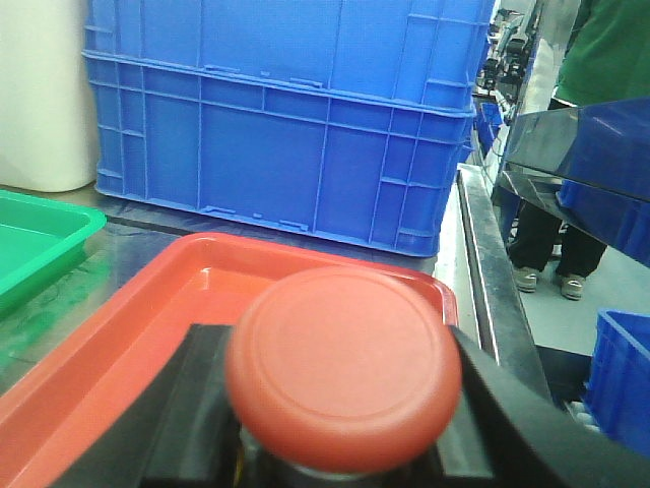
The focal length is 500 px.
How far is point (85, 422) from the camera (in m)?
0.31
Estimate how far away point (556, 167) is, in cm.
54.2
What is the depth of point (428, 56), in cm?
47.9
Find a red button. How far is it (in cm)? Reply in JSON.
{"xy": [343, 361], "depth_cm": 8.2}
